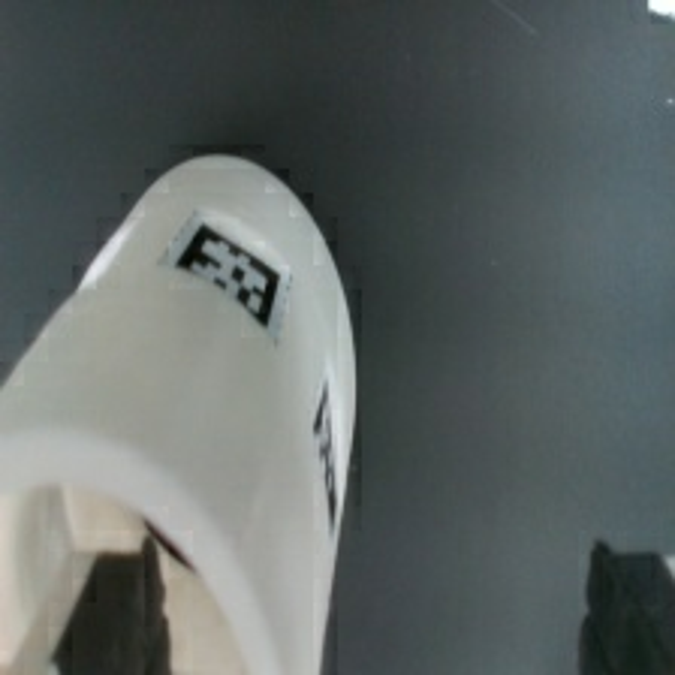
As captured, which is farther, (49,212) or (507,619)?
(507,619)

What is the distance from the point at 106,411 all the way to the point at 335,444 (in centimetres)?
6.3

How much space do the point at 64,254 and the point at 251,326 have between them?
0.092 meters

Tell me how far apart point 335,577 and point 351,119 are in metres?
0.092

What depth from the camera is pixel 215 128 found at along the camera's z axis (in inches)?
5.99

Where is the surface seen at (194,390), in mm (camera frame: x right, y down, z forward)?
(-25, 6, 81)

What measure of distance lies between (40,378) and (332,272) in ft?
0.297

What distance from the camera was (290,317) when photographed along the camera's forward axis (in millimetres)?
113

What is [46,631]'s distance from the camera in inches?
2.66

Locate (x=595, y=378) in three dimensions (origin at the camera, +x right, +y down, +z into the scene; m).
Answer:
(0.088, 0.009, 0.167)

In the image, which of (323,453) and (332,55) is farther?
(332,55)

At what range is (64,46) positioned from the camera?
0.148 metres

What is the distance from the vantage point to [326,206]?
0.157 m

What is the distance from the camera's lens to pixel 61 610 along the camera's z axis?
0.230ft

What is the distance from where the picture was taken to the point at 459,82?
6.01 inches

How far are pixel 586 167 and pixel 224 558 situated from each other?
140 mm

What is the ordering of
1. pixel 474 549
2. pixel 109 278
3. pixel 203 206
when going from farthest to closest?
1. pixel 474 549
2. pixel 203 206
3. pixel 109 278

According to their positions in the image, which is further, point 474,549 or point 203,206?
point 474,549

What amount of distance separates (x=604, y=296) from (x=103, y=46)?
0.556 feet

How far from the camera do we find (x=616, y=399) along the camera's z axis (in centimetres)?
16.9

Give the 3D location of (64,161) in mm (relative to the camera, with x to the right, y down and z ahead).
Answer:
(-88, -31, 152)

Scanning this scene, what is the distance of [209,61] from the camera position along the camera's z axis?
0.491ft

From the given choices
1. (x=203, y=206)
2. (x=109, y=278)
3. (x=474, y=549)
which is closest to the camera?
(x=109, y=278)
